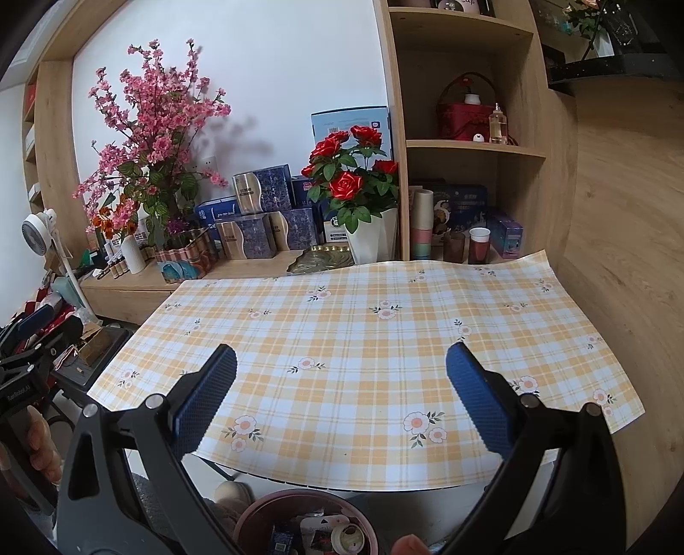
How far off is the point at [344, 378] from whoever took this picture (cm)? approximately 43.4 cm
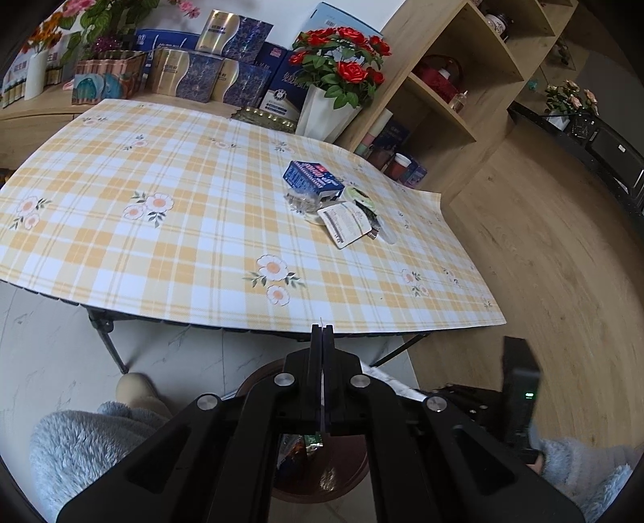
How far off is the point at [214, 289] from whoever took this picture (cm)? approximately 23.5 cm
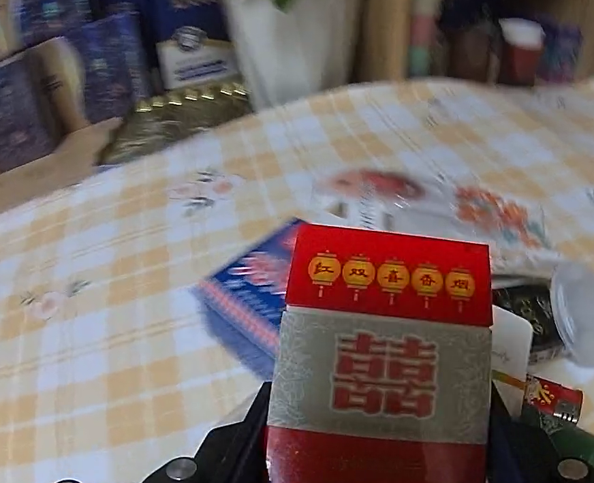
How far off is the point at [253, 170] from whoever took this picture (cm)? approximately 37.9 cm
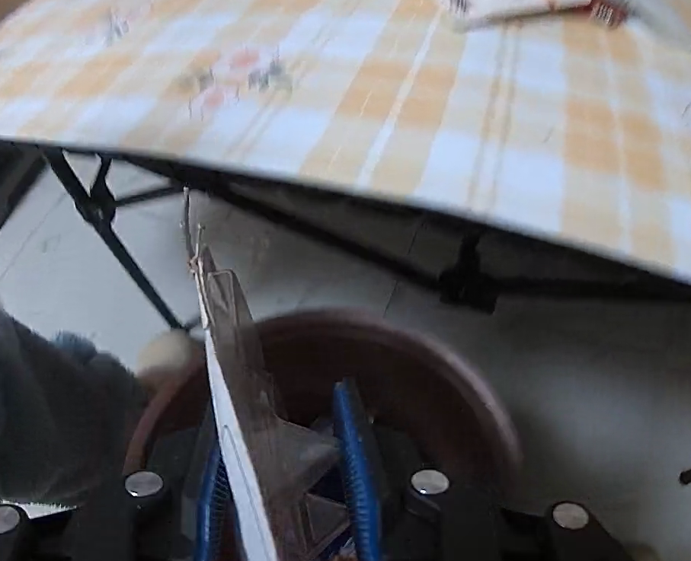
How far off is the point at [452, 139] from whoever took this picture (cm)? approximately 19.1 cm
